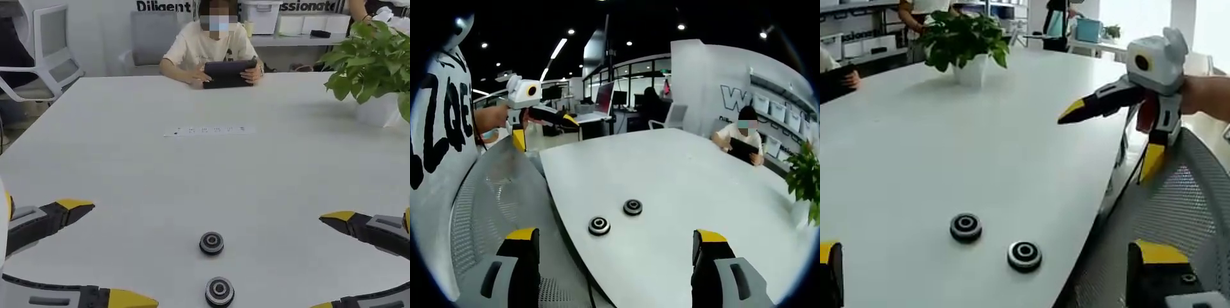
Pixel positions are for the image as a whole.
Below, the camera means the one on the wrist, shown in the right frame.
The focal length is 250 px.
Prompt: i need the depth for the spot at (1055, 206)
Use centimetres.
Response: The camera is 39.7 cm from the spot at (1055, 206).

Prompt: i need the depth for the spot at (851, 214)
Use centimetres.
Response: The camera is 32.4 cm from the spot at (851, 214).

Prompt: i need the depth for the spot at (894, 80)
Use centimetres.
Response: The camera is 98.7 cm from the spot at (894, 80).

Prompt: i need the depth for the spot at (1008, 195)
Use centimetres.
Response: The camera is 41.1 cm from the spot at (1008, 195).

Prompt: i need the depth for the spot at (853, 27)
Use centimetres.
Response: The camera is 205.3 cm from the spot at (853, 27).

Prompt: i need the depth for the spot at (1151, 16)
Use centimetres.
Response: The camera is 418.6 cm from the spot at (1151, 16).

